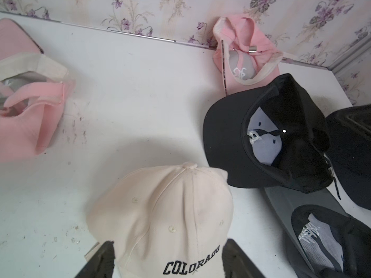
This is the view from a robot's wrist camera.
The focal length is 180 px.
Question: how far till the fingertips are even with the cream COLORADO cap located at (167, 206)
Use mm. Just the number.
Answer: 90

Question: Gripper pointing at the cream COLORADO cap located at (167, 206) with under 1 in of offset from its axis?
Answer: No

